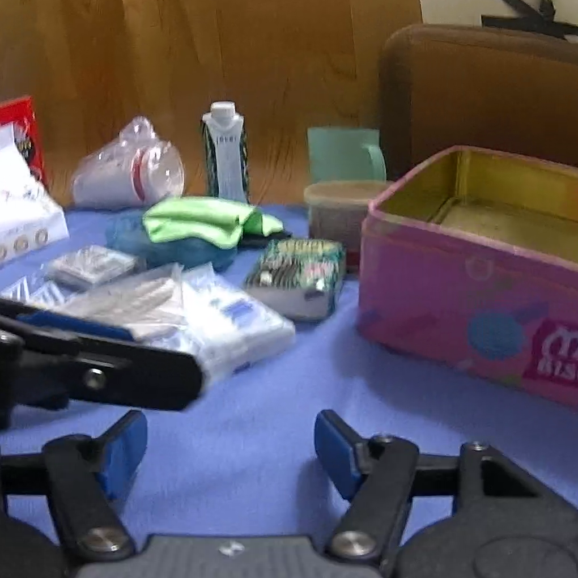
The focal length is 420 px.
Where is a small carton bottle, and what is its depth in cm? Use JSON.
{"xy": [226, 151], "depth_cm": 44.9}
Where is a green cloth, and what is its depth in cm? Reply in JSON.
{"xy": [207, 218], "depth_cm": 31.6}
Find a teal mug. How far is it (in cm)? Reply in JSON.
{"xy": [343, 153], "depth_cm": 39.3}
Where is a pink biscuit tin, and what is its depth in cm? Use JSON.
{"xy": [518, 318], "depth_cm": 15.4}
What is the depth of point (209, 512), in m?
0.140
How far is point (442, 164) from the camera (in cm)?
32.5
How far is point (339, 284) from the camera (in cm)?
26.0
